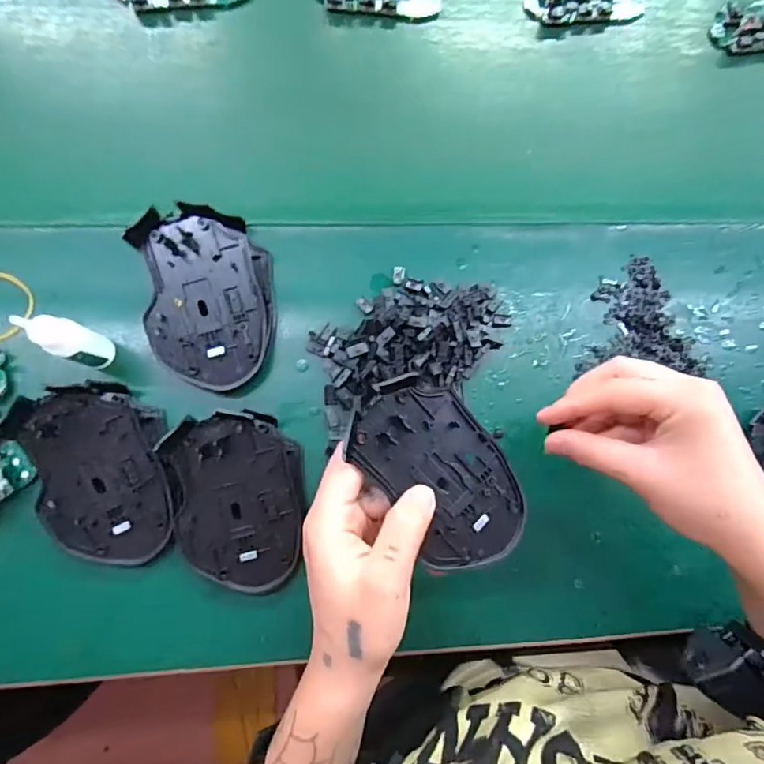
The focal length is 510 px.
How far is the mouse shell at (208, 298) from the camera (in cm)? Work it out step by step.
Edges: (203, 204), (204, 389)
Real span ≈ 12.2 cm
Apparent span = √((204 − 203)² + (389 − 204)²) = 185 px
Distance = focal length × real span / apparent span = 510 × 12.2 / 185 = 33.6 cm
